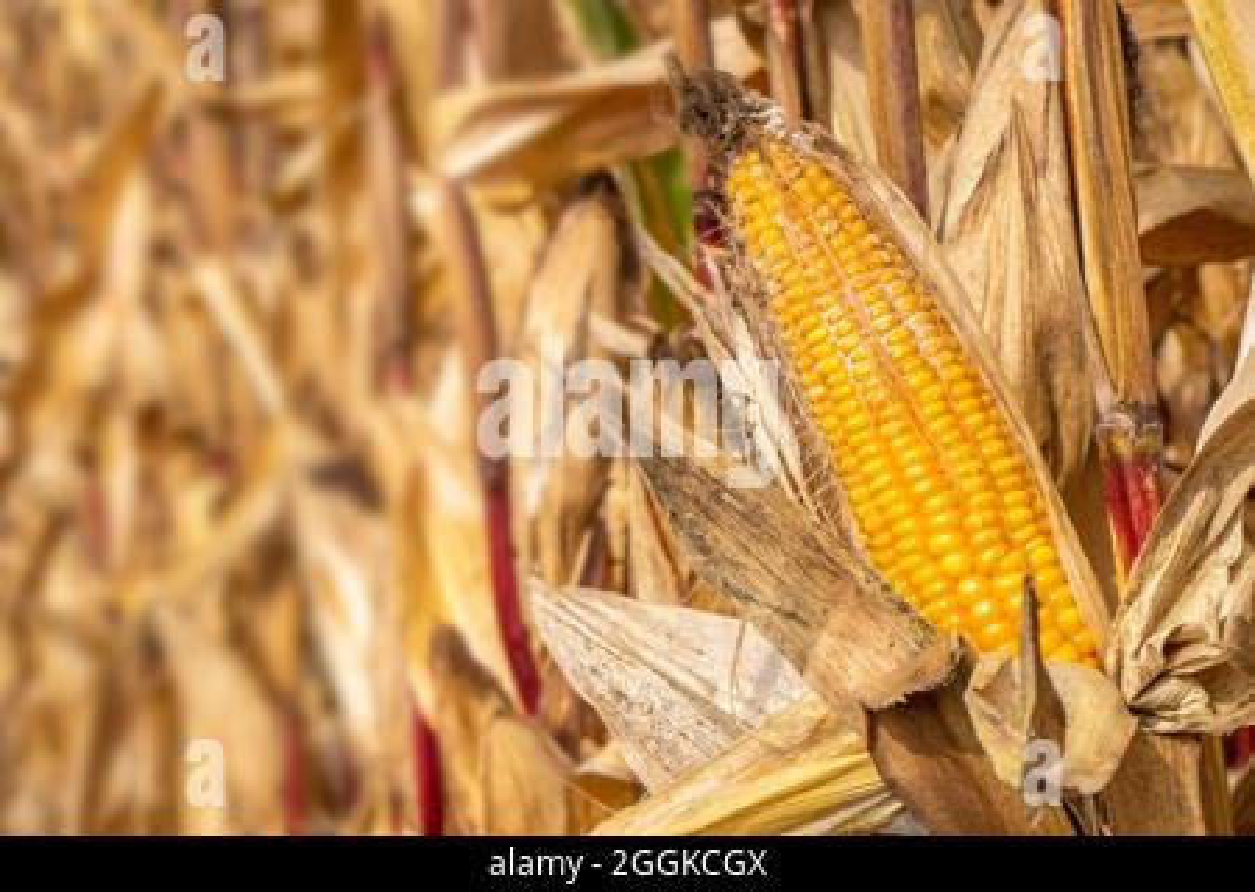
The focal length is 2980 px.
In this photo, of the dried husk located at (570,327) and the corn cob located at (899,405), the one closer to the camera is the corn cob.
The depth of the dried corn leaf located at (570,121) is 43.6 inches.
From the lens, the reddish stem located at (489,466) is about 43.3 inches away.
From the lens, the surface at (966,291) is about 32.3 inches away.
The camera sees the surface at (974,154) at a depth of 33.2 inches.
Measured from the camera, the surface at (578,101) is 43.2 inches away.
